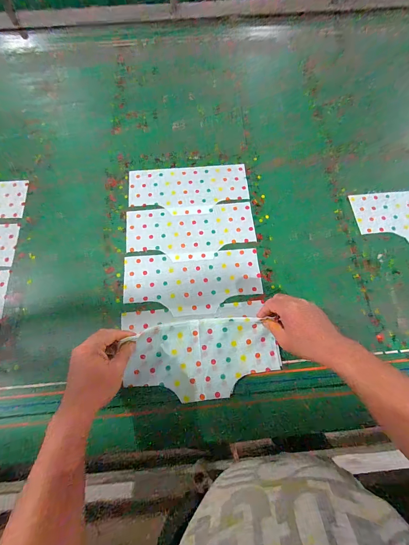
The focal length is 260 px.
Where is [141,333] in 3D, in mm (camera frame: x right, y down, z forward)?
(-111, 108, 466)

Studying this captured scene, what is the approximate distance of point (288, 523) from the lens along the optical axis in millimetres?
262

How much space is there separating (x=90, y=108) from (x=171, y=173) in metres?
0.325

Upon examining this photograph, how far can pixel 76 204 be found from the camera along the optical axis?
2.099 feet

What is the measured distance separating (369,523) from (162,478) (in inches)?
10.84

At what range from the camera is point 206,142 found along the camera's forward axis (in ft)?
2.353

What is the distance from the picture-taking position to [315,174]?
0.661m

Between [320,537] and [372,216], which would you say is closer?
[320,537]

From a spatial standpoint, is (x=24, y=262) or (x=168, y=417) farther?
(x=24, y=262)

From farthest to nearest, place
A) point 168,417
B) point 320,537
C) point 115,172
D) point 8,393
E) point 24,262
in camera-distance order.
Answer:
1. point 115,172
2. point 24,262
3. point 8,393
4. point 168,417
5. point 320,537

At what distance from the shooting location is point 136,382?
0.447 meters

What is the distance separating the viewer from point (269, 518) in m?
0.273

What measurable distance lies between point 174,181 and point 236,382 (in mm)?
477

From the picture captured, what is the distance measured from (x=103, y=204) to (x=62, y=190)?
0.382 ft

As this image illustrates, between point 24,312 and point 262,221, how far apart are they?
55.4 centimetres

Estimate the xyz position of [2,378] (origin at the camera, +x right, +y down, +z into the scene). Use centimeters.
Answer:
(-38.9, 20.4, 50.9)

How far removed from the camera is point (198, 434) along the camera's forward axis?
452 millimetres

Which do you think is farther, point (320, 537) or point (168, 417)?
point (168, 417)

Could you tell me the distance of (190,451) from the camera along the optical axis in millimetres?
436

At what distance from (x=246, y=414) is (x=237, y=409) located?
0.018 metres

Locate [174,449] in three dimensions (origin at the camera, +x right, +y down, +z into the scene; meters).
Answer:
(-0.048, 0.288, 0.431)

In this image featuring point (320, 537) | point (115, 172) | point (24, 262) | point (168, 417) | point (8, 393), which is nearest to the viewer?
point (320, 537)

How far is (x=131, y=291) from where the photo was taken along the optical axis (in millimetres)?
549
